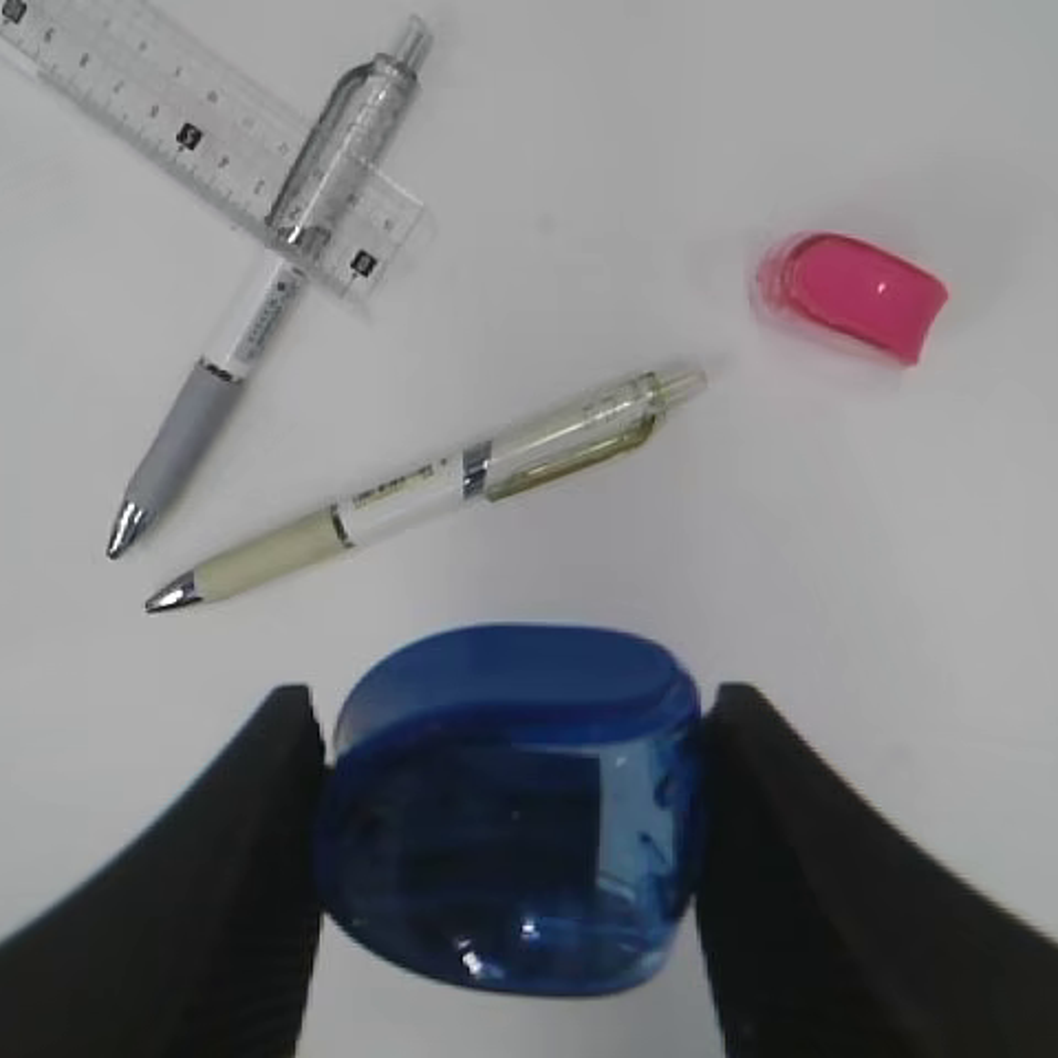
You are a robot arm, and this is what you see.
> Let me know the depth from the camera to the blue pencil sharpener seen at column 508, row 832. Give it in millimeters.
109 mm
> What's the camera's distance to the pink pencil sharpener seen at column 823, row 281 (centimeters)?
22.8 cm
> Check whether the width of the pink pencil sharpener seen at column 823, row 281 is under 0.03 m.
Yes
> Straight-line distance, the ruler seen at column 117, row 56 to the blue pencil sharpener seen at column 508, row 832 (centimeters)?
23.3 cm
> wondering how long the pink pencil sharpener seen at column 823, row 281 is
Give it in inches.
1.6 in
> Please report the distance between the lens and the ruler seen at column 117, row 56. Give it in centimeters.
26.7 cm
